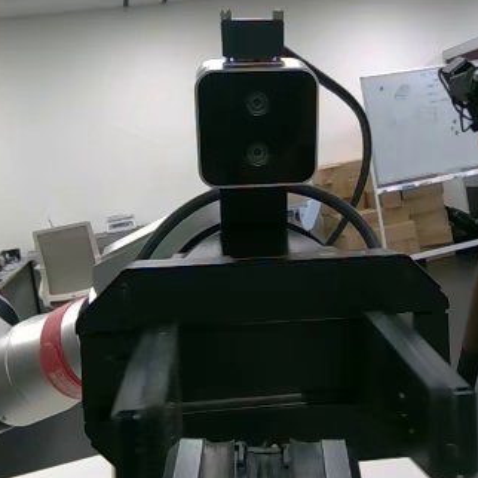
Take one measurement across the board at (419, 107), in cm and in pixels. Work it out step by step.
Actual size ~ 88.9 cm
Endpoints: (413, 70), (432, 175)
Size in the image = sqrt((432 - 413)**2 + (175 - 70)**2) = 107 px
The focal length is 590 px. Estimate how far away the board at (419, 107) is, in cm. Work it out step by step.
Depth = focal length * actual size / size in the image = 590 * 88.9 / 107 = 490.2 cm
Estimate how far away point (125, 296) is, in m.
0.169
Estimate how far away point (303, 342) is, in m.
0.177
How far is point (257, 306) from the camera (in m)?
0.174
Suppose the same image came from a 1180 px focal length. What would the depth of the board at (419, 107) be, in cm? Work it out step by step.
Depth = focal length * actual size / size in the image = 1180 * 88.9 / 107 = 980.4 cm
